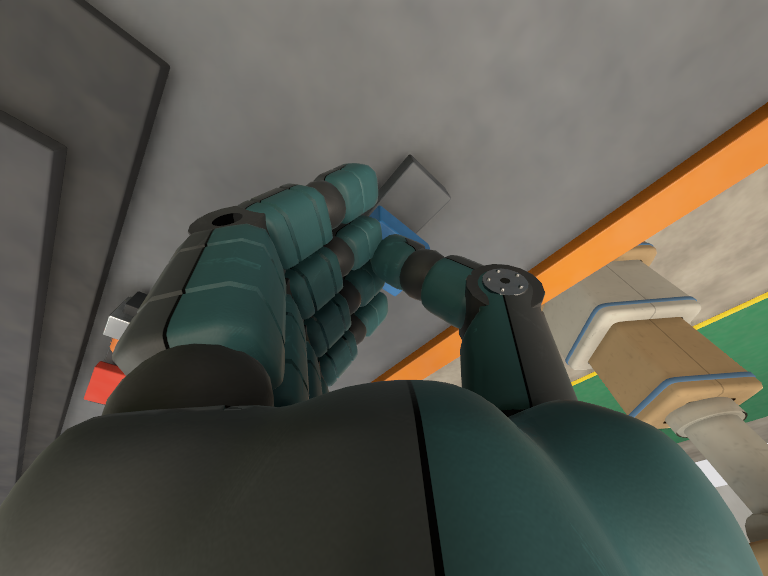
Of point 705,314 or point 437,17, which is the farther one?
point 705,314

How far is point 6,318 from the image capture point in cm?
30.9

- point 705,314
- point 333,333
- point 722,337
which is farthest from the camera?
point 722,337

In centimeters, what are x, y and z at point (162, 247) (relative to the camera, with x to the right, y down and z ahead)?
(-23.8, -4.3, 29.4)

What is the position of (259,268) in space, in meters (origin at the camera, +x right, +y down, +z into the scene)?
(-0.032, -0.005, 0.071)

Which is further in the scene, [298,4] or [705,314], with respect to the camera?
[705,314]

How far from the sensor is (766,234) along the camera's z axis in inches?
54.10

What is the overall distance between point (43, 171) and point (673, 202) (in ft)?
1.822

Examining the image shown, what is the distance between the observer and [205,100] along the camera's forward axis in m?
0.215

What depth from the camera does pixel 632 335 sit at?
0.676m

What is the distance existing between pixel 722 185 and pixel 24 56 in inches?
22.51

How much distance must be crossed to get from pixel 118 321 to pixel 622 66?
0.531 metres

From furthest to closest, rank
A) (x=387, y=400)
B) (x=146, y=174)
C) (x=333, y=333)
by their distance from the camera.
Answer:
(x=146, y=174) → (x=333, y=333) → (x=387, y=400)

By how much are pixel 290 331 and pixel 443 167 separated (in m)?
0.224

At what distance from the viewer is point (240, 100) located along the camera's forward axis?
216 mm

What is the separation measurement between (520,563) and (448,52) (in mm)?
269

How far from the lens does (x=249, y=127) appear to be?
227 millimetres

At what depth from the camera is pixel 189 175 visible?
0.818 ft

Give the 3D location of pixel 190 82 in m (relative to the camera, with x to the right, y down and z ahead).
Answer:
(-0.146, -0.155, 0.207)

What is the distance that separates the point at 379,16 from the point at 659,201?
0.303 meters

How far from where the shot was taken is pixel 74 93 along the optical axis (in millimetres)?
196

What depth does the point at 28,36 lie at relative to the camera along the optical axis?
0.581ft

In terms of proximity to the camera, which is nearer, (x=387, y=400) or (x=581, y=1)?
(x=387, y=400)
